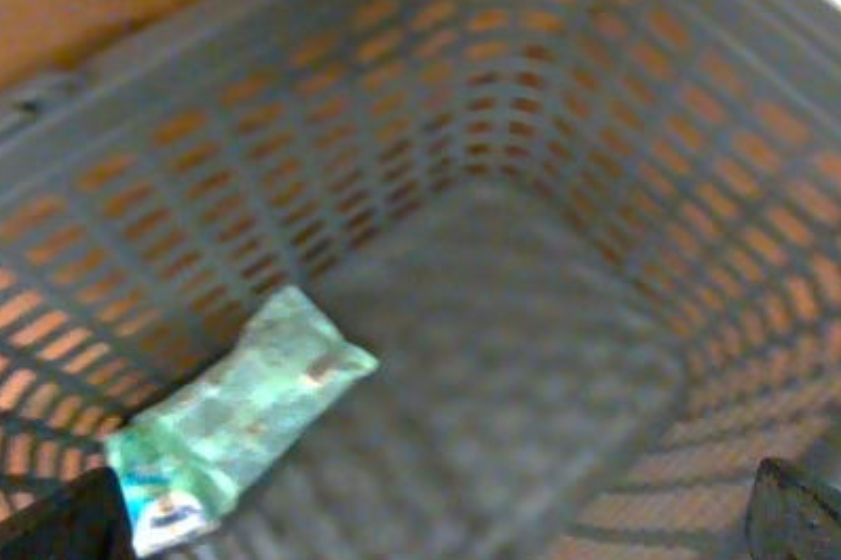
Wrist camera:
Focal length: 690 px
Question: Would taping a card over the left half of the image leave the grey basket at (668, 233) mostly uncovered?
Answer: Yes

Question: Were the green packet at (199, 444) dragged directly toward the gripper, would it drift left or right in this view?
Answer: Right

